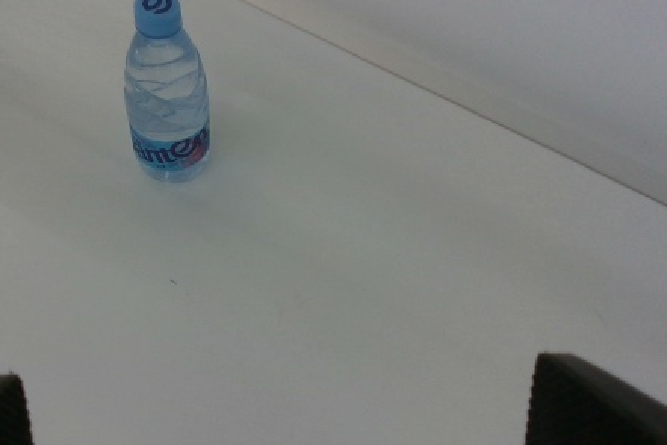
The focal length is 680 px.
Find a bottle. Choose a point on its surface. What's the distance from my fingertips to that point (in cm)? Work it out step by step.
Where the fingertips would meet: pixel (285, 436), depth ≈ 11.9 cm
Bottle: pixel (171, 88), depth ≈ 50.8 cm
Ahead = object depth − fingertip depth = 50.8 − 11.9 = 38.9 cm
Right of the fingertips ≈ -6.1 cm
Down from the fingertips ≈ -15.3 cm
Total distance = √(ahead² + right² + down²) = √(38.9² + (-6.1)² + (-15.3)²) = 42.2 cm
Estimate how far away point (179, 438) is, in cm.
48.1
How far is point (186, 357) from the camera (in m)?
0.51
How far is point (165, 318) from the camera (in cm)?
52.5
